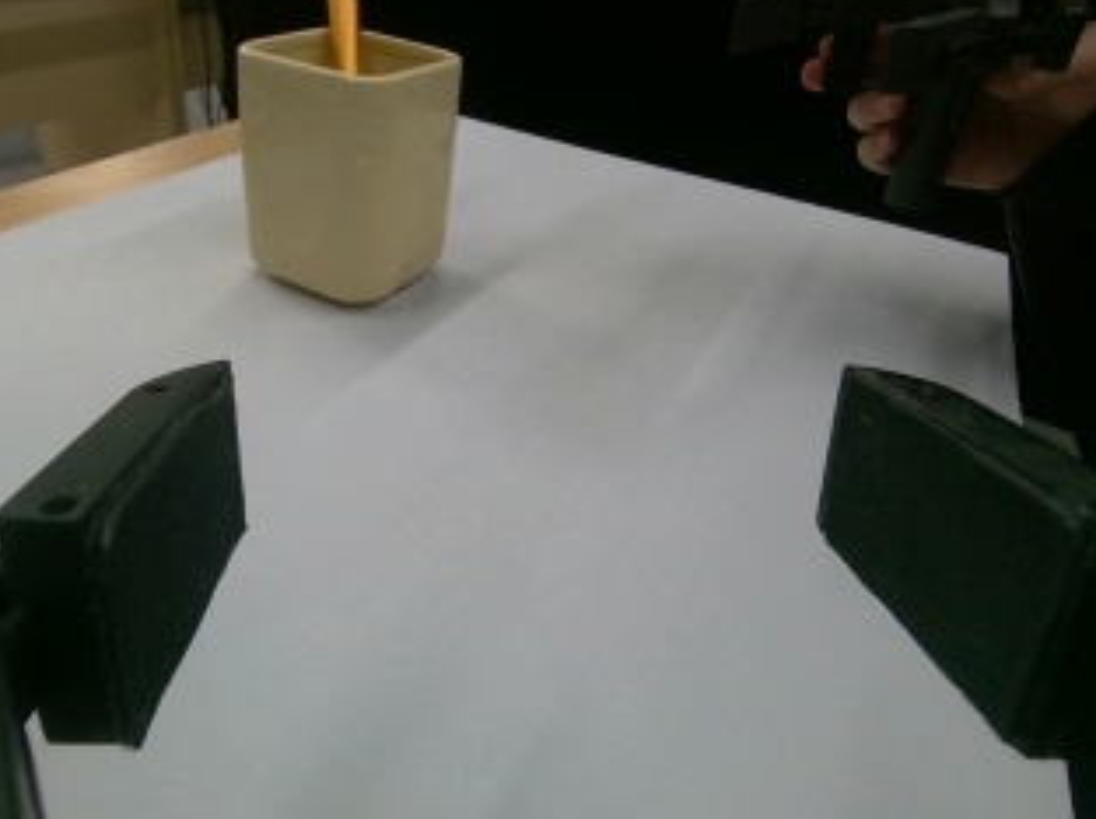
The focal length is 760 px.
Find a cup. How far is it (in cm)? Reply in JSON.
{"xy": [344, 134], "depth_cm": 32.3}
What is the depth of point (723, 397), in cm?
34.0
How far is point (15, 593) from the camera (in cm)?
6.7
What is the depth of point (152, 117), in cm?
179.6
